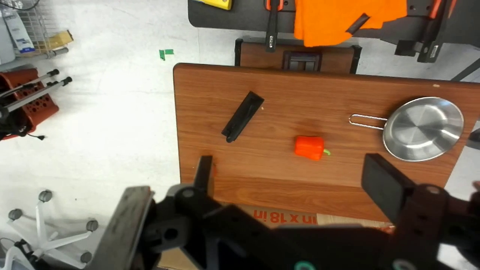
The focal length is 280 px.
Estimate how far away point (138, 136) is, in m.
1.542
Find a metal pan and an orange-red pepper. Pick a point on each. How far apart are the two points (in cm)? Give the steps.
Metal pan: pixel (422, 128), depth ≈ 53.6 cm
Orange-red pepper: pixel (310, 149), depth ≈ 55.7 cm
Gap in the image plane ≈ 21.6 cm
Depth gap = 55.7 - 53.6 = 2.1 cm
Total distance = sqrt(gap in the image plane^2 + depth gap^2) = sqrt(21.6^2 + 2.1^2) = 21.7 cm
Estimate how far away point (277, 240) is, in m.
0.080
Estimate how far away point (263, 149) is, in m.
0.616
